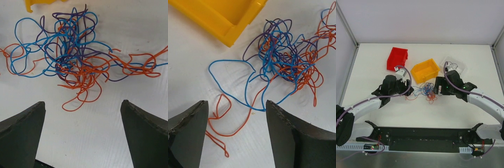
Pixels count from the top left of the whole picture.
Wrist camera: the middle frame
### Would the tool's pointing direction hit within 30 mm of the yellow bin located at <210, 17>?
no

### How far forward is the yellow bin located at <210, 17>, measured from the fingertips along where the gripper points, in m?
Estimated 0.109 m.

